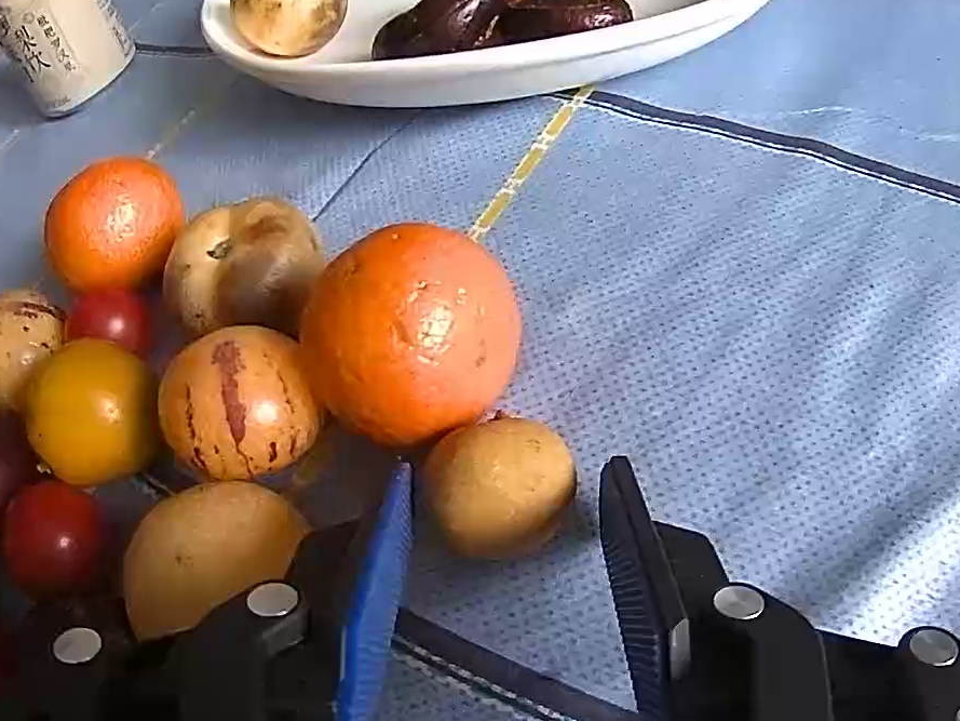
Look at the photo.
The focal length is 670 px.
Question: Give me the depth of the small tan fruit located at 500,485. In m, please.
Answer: approximately 0.114 metres

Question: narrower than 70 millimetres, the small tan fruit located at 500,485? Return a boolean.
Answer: true

